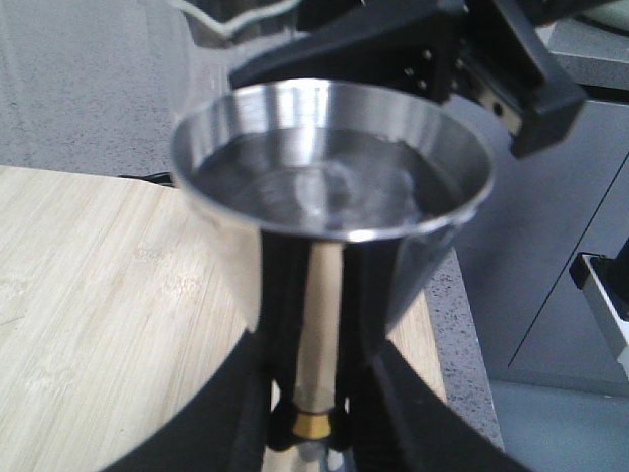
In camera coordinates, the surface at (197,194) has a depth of 6.1 cm.
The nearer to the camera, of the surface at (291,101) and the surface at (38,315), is the surface at (291,101).
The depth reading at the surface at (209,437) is 7.1 cm.
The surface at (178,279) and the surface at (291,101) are 19.2 cm apart.
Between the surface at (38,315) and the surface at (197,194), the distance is 21.3 cm.
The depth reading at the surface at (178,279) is 26.2 cm.
